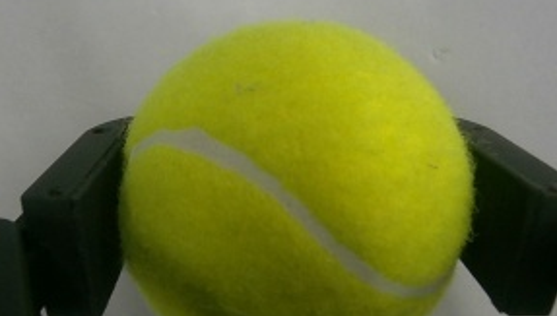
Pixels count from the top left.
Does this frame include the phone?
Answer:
No
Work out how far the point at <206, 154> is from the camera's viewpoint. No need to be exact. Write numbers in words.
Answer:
Seven centimetres
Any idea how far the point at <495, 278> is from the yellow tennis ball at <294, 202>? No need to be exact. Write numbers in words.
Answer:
Five centimetres
